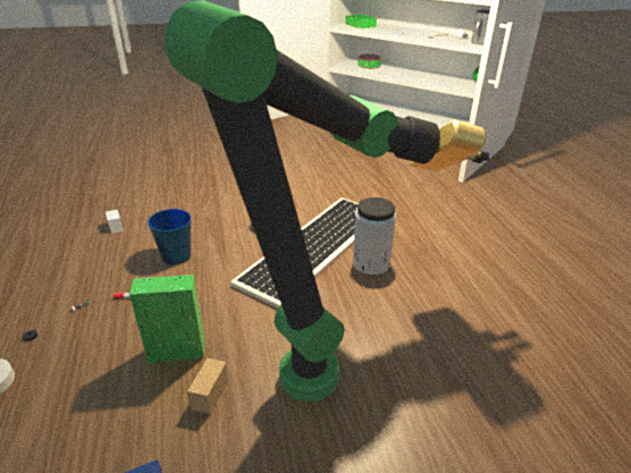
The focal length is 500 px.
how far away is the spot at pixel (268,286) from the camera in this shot Roughly 40.1 in.
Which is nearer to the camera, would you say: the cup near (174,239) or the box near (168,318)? The box is the nearer one.
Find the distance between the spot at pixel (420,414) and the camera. Close to 30.8 in.
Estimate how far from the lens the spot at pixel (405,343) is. Maybe 35.9 in.
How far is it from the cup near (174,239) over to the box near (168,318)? Estimated: 10.9 in.
